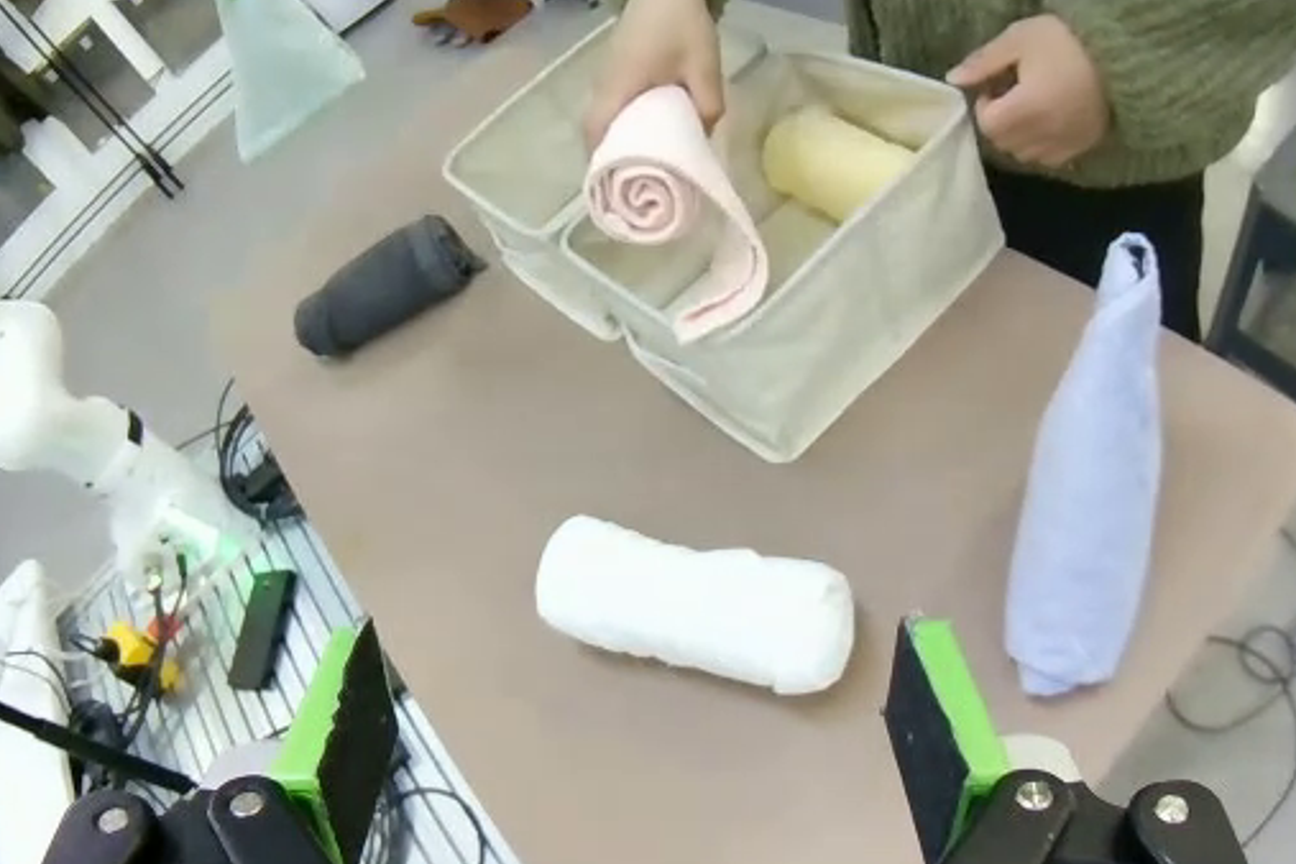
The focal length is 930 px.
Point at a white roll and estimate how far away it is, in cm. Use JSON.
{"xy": [740, 614], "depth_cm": 55.5}
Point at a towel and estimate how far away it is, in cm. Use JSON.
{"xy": [1082, 561], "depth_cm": 47.9}
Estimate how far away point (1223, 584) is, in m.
0.49
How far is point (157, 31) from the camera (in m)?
3.84
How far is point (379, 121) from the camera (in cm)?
331.8
